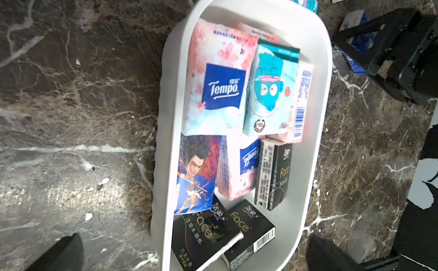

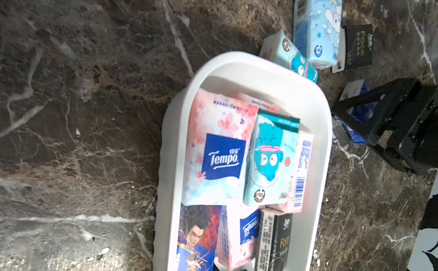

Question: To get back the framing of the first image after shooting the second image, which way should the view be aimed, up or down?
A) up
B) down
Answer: B

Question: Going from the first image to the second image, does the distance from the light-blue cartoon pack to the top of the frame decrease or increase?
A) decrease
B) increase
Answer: B

